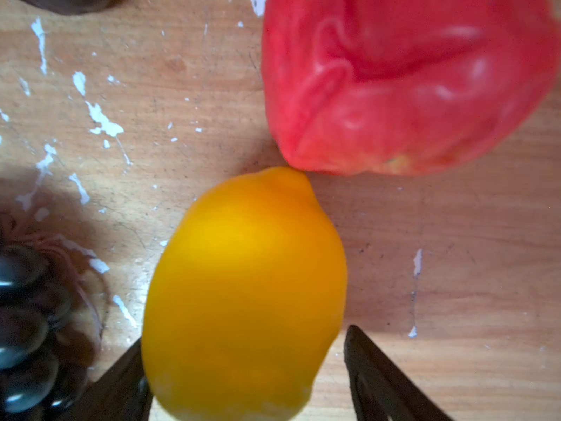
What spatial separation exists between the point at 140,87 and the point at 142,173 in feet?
0.124

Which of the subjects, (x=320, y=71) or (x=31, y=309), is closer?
(x=320, y=71)

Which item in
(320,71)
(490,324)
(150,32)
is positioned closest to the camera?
(320,71)

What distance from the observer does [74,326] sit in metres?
0.115

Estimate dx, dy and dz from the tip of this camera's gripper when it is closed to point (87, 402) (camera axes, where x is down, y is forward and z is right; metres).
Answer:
(-0.002, -0.039, -0.040)

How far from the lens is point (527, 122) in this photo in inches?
4.73

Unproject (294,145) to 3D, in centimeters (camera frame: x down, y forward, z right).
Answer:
(-1.7, 6.6, 0.4)

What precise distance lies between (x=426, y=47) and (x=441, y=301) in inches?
4.75

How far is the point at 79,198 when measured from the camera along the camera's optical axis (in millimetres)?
108

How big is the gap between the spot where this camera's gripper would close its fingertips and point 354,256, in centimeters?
6.0

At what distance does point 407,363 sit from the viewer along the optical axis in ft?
0.433

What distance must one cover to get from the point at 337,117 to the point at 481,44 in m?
0.026

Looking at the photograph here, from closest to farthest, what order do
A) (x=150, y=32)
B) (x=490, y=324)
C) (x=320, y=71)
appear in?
(x=320, y=71)
(x=150, y=32)
(x=490, y=324)

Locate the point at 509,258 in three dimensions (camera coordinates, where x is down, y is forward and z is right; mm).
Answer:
(22, 128, 110)

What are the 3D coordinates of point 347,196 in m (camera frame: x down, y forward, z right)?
(-0.007, 0.118, 0.031)

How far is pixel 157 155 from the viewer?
4.28 inches

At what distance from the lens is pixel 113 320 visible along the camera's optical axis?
11.7cm

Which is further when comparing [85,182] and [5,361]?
[85,182]

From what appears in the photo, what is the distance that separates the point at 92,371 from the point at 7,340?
63mm

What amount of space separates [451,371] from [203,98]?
0.589 ft

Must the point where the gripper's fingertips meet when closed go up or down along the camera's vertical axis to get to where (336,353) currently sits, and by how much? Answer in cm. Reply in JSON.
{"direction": "down", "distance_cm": 2.1}

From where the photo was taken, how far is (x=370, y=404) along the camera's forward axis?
86 mm

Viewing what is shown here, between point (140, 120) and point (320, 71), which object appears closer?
point (320, 71)

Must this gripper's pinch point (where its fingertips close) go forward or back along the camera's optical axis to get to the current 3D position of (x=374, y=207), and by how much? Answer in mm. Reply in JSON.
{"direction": "forward", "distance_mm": 24}

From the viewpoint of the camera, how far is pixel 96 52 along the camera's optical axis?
10.1 cm

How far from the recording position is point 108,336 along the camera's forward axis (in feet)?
0.386

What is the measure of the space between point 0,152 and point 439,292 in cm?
23.0
